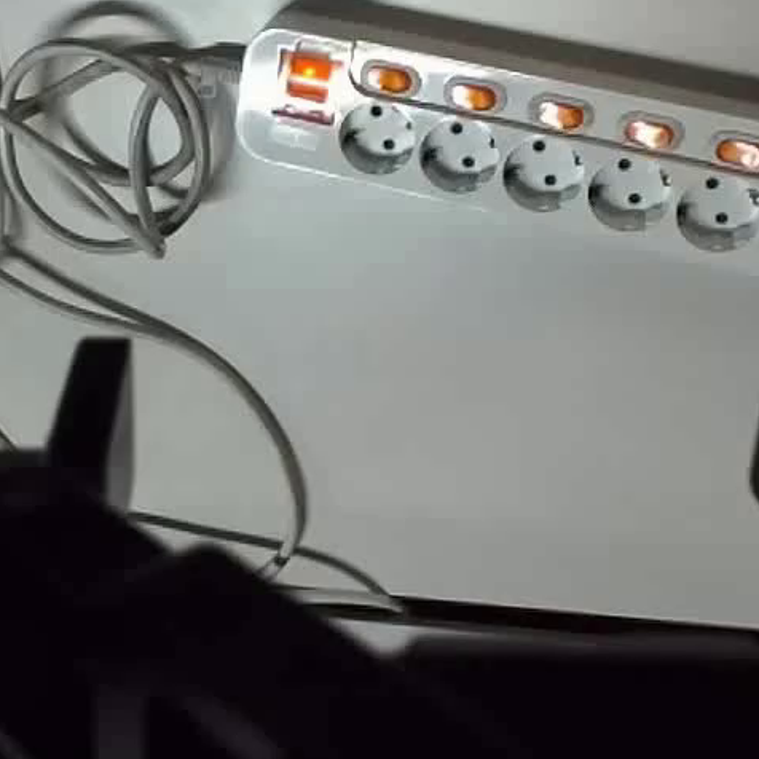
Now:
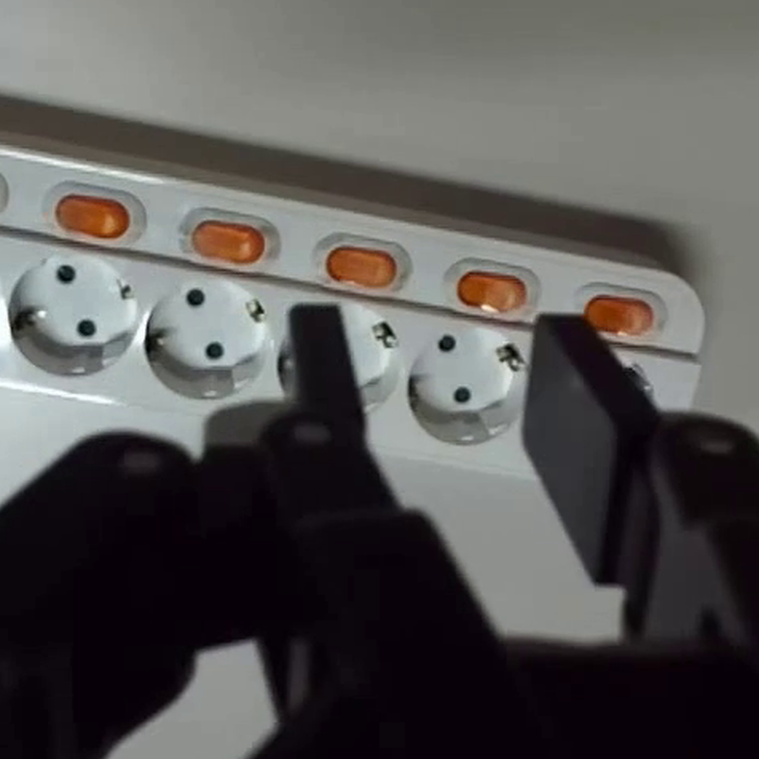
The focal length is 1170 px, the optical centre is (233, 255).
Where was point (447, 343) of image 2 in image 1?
[712, 183]
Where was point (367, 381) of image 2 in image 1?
[650, 206]
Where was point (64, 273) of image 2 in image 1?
[456, 128]
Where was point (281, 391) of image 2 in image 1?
[590, 209]
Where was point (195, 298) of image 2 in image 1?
[538, 147]
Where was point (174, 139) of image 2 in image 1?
[532, 40]
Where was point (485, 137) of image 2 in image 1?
[756, 41]
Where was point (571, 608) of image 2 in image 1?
out of view
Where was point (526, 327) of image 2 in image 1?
out of view
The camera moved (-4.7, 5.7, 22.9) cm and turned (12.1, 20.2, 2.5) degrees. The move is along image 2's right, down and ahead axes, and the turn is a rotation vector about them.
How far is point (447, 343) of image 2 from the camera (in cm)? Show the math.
Same point in image 1: (712, 183)
Lens distortion: small
Corrected for the turn = (712, 183) rotated by (-12.1, -20.2, -2.5) degrees = (278, 419)
Disparity in x = 278 - 447 = -169 px
Pixels from centre = 278 - 233 = 45 px
Depth = (focal length × move right - pixels from centre × move ahead) / disparity = (1170 × (-4.7) - 45 × 22.9) / (-169) = (-5499 - 1030.5) / (-169) = -6529.5 / (-169) = 38.6 cm
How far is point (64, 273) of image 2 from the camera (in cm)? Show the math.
Same point in image 1: (456, 128)
Lens distortion: small
Corrected for the turn = (456, 128) rotated by (-12.1, -20.2, -2.5) degrees = (37, 378)
Disparity in y = 378 - 273 = 105 px
Pixels from centre = 378 - 255 = 123 px
Depth = (focal length × move down - pixels from centre × move ahead) / disparity = (1170 × 5.7 - 123 × 22.9) / 105 = (6669 - 2816.7) / 105 = 3852.3 / 105 = 36.7 cm
